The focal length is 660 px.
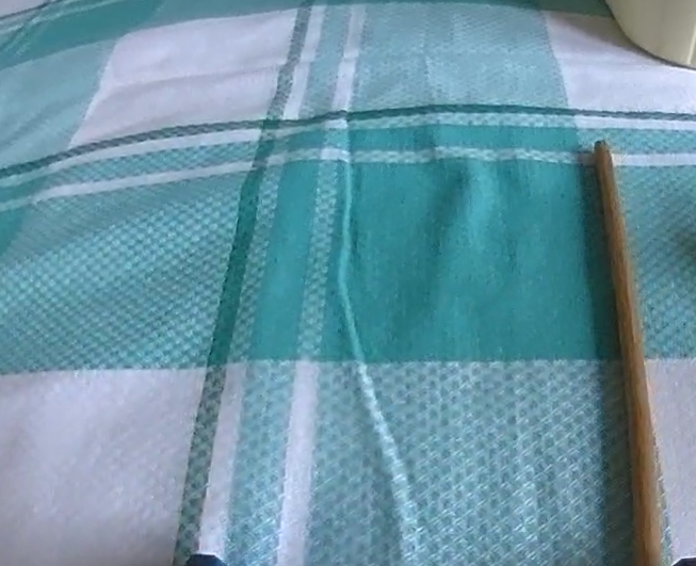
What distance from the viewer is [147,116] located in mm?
228

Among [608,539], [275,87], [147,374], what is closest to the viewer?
[608,539]

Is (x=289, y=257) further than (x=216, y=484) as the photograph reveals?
Yes

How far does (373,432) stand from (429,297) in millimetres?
38

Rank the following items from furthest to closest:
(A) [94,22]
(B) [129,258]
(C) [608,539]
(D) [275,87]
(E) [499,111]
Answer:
(A) [94,22] > (D) [275,87] > (E) [499,111] > (B) [129,258] > (C) [608,539]

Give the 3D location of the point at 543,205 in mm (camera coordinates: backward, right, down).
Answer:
(-174, 52, -22)

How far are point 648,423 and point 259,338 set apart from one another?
89 millimetres

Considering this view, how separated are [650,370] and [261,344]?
8.9 centimetres

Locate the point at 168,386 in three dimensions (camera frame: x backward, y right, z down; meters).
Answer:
(-0.148, -0.042, 0.023)

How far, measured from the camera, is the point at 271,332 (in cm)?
15.4

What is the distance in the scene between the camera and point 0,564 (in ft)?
0.403

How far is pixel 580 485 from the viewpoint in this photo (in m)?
0.120

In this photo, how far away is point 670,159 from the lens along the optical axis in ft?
0.600

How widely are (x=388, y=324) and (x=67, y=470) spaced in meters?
0.082

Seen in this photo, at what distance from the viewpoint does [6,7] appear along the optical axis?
1.180 ft

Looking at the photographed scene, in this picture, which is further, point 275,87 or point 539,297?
point 275,87

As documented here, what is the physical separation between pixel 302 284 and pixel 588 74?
13.3cm

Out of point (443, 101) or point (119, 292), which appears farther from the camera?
point (443, 101)

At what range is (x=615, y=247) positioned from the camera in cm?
15.9

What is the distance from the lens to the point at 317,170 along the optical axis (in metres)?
0.192

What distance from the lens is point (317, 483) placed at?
127 mm

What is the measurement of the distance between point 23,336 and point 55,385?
2.3 cm

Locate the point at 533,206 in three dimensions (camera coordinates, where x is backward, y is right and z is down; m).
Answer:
(-0.173, 0.049, -0.022)
